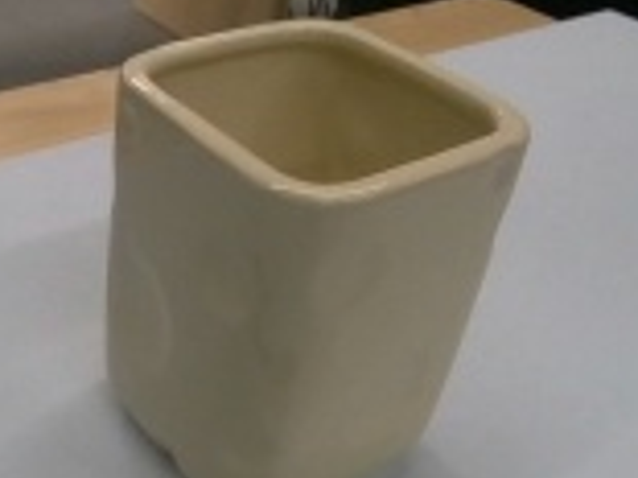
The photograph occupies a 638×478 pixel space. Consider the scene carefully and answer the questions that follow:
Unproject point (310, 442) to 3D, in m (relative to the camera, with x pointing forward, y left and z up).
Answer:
(0.226, 0.003, -0.051)

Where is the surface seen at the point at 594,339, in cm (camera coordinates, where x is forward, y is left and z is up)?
(34.8, -9.9, -3.8)

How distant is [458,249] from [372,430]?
5.8 centimetres

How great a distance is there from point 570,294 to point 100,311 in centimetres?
18.4

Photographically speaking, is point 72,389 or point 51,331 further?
point 51,331

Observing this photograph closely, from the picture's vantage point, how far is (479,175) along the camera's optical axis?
0.209 m

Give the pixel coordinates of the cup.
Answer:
(310, 257)

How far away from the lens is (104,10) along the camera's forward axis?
244.5cm

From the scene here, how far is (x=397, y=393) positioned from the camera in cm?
24.1

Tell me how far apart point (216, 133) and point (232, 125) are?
6.2 cm

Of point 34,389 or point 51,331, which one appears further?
point 51,331

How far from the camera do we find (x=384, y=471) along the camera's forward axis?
0.272 m

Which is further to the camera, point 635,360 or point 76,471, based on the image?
point 635,360

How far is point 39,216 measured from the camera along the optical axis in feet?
1.146

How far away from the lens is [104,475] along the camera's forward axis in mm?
248

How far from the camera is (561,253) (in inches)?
15.52

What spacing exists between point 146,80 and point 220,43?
0.113 ft

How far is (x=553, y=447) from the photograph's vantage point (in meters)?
0.294
